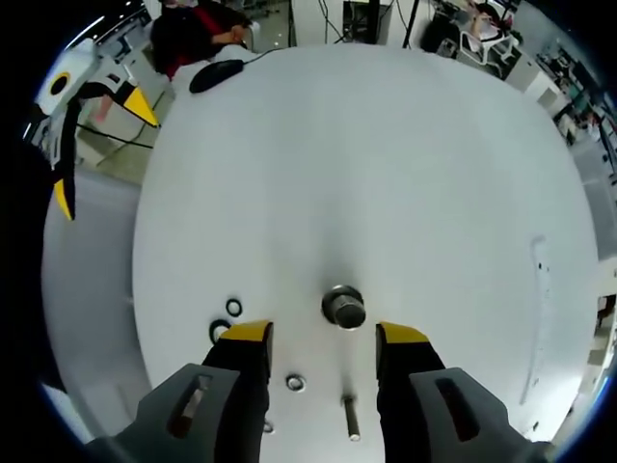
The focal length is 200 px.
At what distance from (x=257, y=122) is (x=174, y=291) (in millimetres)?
229

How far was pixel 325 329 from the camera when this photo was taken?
17.1cm

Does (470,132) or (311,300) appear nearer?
(311,300)

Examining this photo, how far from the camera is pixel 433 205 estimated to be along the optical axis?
19.0 cm

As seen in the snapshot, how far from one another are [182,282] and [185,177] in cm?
13.1

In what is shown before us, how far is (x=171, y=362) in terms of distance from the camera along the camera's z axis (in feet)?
0.548

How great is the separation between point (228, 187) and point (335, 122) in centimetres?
14.9

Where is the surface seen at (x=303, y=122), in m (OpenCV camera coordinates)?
(-0.015, -0.138, 0.222)

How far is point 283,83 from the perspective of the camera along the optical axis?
9.66 inches

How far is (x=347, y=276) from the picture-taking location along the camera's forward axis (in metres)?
0.181

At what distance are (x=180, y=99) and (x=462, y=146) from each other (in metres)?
0.487

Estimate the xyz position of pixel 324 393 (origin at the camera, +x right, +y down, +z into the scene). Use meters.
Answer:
(0.009, 0.152, 0.156)

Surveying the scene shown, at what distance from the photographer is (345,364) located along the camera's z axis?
0.162 meters

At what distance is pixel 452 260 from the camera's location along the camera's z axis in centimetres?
17.6

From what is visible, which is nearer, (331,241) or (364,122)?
(331,241)

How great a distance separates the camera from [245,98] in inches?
9.57

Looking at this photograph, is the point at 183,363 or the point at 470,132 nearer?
the point at 183,363

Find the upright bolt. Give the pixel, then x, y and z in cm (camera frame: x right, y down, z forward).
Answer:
(344,307), at (1.7, 4.0, 11.1)
